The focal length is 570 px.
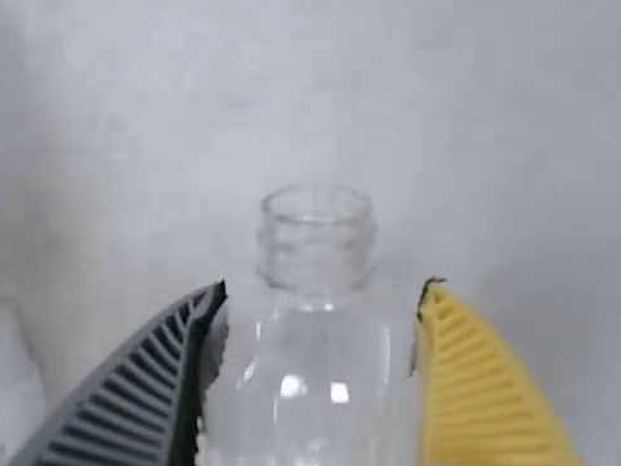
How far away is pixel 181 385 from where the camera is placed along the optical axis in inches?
3.81

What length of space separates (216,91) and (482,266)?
94mm

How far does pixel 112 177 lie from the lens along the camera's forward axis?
15.8 centimetres

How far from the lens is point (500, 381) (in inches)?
3.91

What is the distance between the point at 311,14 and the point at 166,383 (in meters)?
0.10

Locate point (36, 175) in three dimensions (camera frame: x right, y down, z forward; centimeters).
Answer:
(-7.6, -1.6, 15.7)

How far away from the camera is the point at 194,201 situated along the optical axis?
163 millimetres

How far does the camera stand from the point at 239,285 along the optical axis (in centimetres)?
17.5

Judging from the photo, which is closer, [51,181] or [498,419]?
[498,419]

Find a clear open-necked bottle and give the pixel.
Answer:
(316, 227)

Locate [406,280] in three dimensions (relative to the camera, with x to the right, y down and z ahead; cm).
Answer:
(2.9, 1.4, 17.7)

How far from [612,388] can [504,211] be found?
7.8cm

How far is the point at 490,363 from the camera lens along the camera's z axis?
0.10 meters

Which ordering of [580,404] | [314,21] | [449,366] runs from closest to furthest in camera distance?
[449,366] < [314,21] < [580,404]

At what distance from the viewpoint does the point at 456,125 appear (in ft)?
0.51

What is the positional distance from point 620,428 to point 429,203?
11.2cm

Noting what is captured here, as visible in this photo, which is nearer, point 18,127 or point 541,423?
point 541,423

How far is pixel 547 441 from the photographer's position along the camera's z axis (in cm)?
8.8
